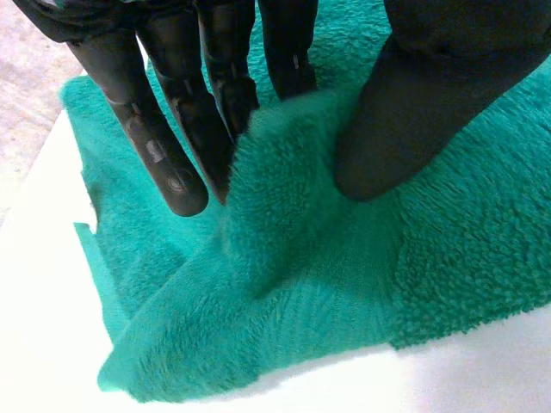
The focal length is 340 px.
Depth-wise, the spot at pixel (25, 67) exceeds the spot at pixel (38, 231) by 12.1 cm.
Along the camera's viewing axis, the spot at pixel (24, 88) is 50.9 cm out.
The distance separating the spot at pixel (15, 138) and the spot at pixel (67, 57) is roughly 16.0 cm.
